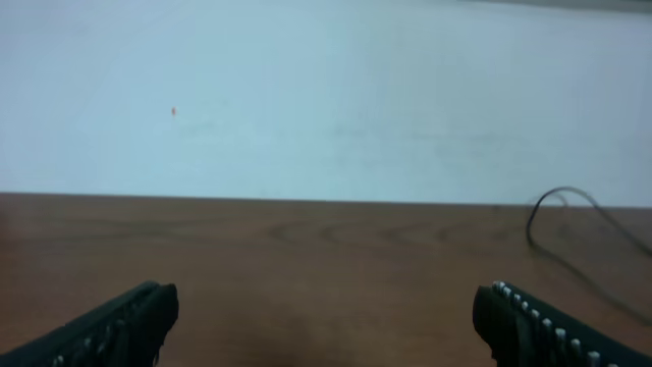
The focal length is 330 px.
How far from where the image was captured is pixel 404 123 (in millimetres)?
586

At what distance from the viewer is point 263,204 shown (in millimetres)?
626

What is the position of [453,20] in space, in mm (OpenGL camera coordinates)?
(194, 251, -508)

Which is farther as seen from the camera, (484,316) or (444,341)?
(444,341)

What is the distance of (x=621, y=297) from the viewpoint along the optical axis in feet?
1.60

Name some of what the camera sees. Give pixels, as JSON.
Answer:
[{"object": "black cable", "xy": [528, 227]}]

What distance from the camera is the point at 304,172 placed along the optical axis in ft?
2.04

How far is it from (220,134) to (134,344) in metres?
0.53

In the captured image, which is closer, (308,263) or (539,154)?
(308,263)

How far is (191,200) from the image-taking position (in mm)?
619

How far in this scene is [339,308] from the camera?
433 millimetres

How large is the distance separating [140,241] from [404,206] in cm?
47.0

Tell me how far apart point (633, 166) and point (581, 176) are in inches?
4.07

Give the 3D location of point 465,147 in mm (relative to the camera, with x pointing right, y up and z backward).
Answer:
(255, 68, -617)

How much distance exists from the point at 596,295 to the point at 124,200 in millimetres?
792

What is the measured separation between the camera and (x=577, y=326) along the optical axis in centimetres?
6.7

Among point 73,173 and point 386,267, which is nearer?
point 386,267

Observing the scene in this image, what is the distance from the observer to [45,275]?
0.44 meters
